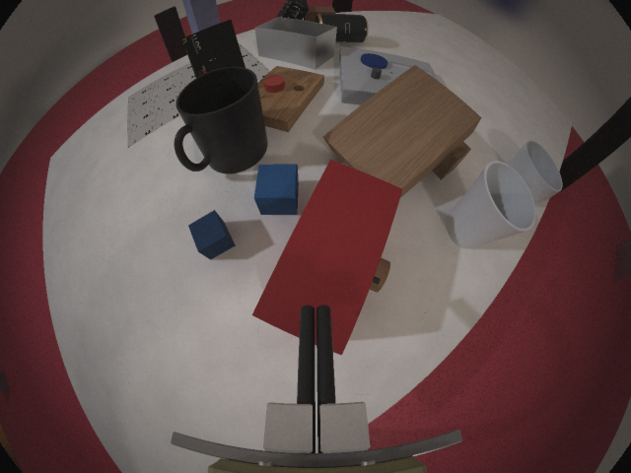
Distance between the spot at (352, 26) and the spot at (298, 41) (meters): 0.16
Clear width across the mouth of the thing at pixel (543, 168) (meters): 0.10
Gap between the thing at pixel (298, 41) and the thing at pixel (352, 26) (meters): 0.03
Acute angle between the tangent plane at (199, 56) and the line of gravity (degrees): 15
